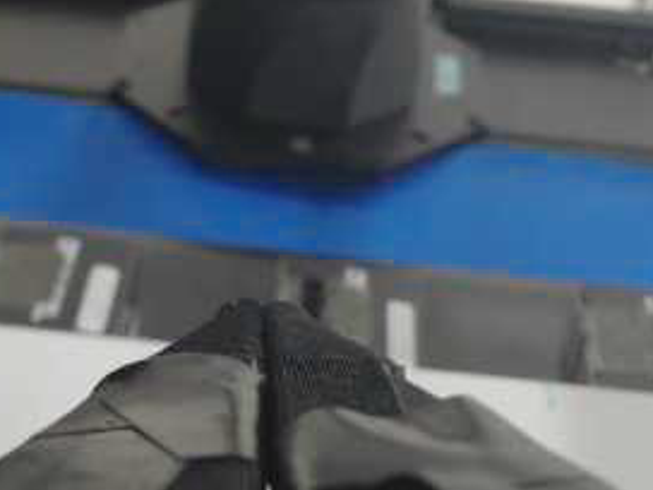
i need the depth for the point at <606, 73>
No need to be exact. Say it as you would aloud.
Ninety-two centimetres.
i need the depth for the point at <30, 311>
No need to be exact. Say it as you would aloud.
Forty-nine centimetres.
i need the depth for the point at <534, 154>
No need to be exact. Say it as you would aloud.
Eighty-two centimetres.
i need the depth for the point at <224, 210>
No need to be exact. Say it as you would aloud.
Seventy-four centimetres.
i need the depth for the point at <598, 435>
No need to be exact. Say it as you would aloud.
Thirty-nine centimetres.
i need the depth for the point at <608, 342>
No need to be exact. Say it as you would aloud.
Fifty-one centimetres.
